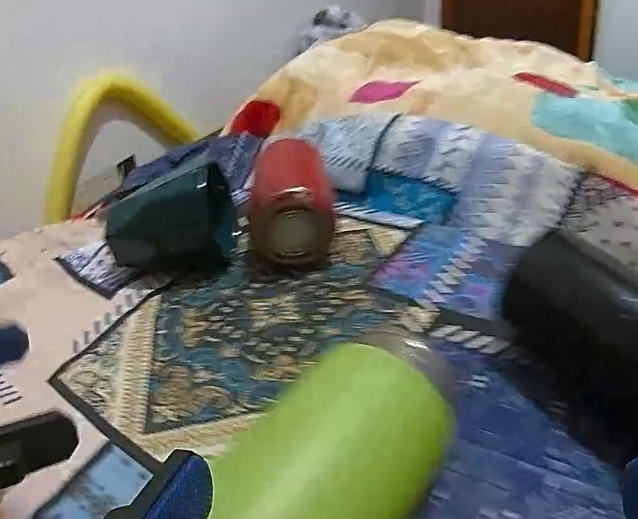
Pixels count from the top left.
Q1. At which pixel can you see the red cup, and how far away, in inches?
A1. (290, 208), 12.0 inches

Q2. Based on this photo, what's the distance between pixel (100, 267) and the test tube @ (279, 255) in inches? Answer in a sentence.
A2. I don't see a test tube.

Q3. Is a dark green cup visible?
A3. Yes.

